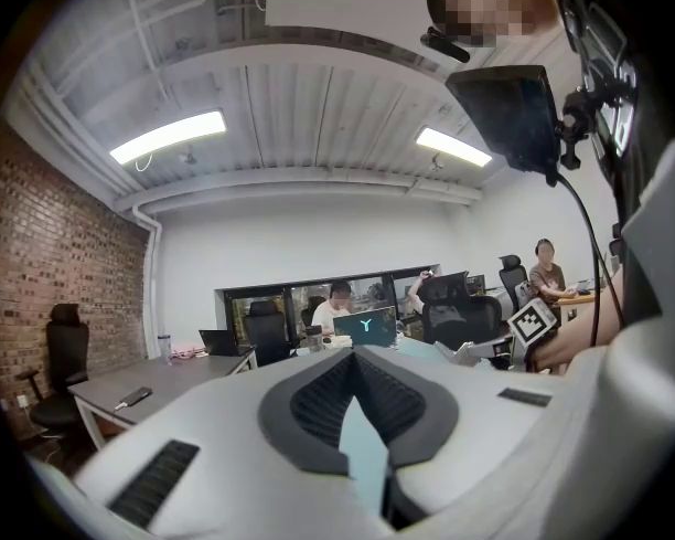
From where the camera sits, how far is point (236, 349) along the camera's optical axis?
101.1 cm

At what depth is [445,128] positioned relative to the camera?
1416 millimetres

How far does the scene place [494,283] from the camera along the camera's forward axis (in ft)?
6.949

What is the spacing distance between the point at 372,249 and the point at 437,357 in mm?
1843

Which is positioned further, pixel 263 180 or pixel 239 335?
pixel 239 335

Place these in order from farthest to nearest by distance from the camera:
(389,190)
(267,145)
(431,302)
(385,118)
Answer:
(389,190) → (267,145) → (385,118) → (431,302)

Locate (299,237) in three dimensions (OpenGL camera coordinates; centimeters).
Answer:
(-50.6, 42.4, -215.4)

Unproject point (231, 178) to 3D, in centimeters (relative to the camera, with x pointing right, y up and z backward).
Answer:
(-113.0, 95.8, -145.1)

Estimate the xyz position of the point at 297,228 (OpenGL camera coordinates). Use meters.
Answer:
(-0.542, 0.562, -2.162)

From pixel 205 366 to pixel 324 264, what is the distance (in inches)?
66.00

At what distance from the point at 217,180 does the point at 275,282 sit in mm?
1341

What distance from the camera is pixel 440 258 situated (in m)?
2.573

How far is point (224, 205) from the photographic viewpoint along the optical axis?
1974mm

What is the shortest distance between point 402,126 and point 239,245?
244.9 cm

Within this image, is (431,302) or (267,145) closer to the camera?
(431,302)

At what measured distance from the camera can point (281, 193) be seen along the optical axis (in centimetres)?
176.3

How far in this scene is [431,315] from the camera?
86.8cm

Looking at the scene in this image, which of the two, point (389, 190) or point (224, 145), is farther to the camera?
point (389, 190)

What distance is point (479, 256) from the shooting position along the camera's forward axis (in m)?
2.348

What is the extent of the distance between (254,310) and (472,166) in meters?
3.824

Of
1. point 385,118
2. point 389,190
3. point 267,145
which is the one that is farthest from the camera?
point 389,190

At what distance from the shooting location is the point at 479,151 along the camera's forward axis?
46.10 inches

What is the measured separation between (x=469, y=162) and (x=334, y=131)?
2.171 m
